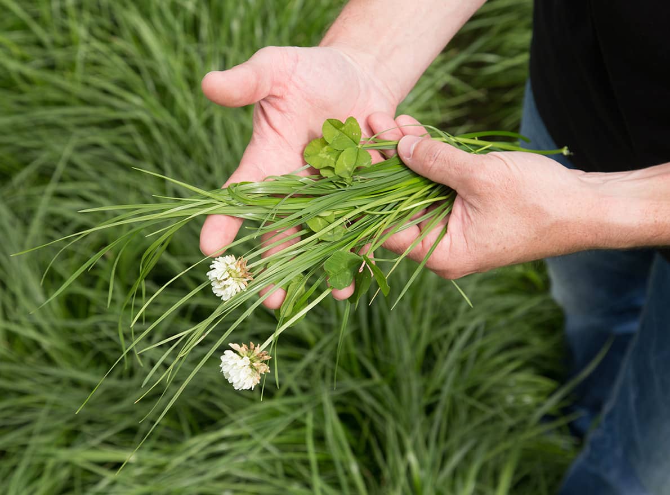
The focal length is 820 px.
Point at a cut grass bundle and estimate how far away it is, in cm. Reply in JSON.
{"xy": [298, 217], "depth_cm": 57.8}
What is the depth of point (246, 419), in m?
0.807
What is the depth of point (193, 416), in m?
0.856
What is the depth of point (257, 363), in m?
0.539
